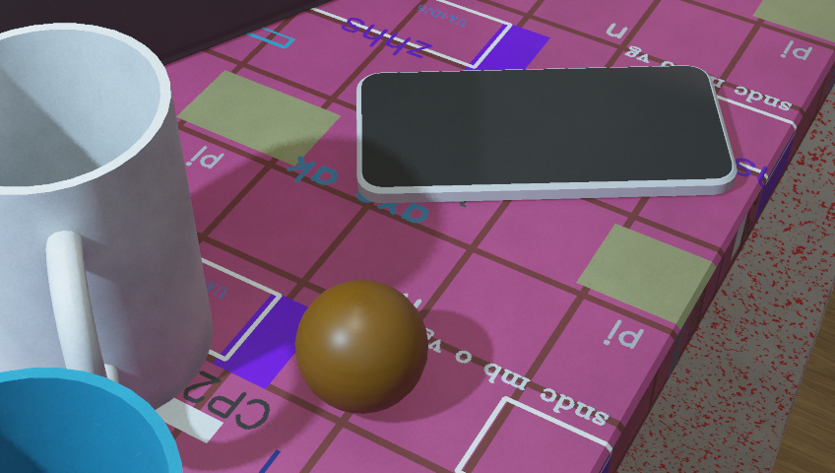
Checking: how far is the phone at column 541, row 134 from my camera right now? Answer: about 0.524 m
How far apart, point to point, are the ball at column 361, row 346 and the phone at column 541, row 134? Answer: about 0.147 m
Quick one: the spot at column 508, row 175 nearer the lens than the mug at column 96, row 215? Reply YES or NO. Answer: NO
So how far away from us is the spot at column 632, row 210 in this picture? Answer: about 0.507 m
